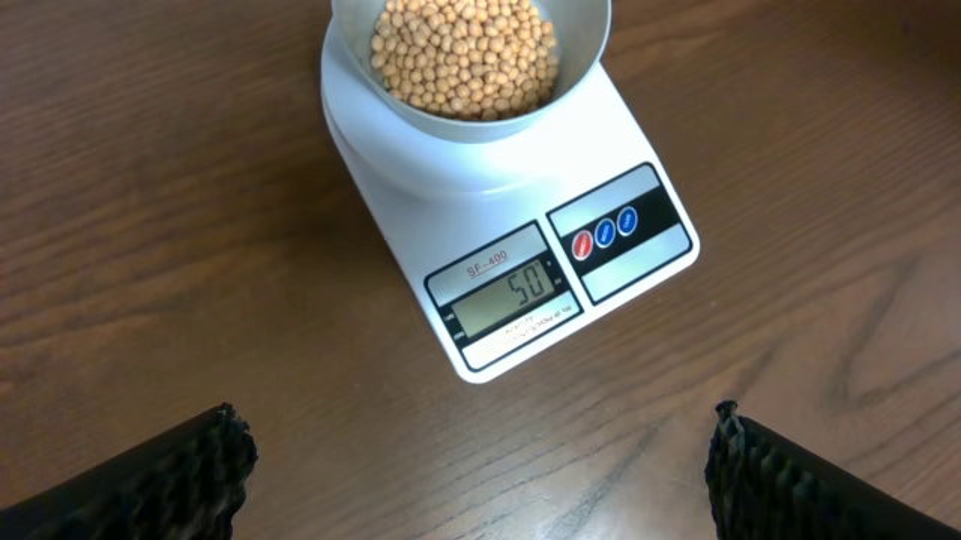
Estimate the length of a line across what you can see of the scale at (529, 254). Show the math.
Actual size ≈ 15.1 cm
Edge pixels: (375, 220), (617, 93)
Size in the image = √((617 - 375)² + (220 - 93)²) = 273 px
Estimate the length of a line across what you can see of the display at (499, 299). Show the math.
Actual size ≈ 5.0 cm
Edge pixels: (459, 320), (545, 277)
Size in the image = √((545 - 459)² + (320 - 277)²) = 96 px
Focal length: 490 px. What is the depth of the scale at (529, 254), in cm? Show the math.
Depth = focal length × actual size / size in the image = 490 × 15.1 / 273 = 27.1 cm
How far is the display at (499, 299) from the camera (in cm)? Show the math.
Depth = focal length × actual size / size in the image = 490 × 5.0 / 96 = 25.5 cm
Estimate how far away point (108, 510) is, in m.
0.063
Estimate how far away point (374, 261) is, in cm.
26.8
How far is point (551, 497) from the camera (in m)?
0.254
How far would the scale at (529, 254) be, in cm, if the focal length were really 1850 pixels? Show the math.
Depth = focal length × actual size / size in the image = 1850 × 15.1 / 273 = 102.3 cm
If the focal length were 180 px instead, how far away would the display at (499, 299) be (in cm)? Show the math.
Depth = focal length × actual size / size in the image = 180 × 5.0 / 96 = 9.4 cm
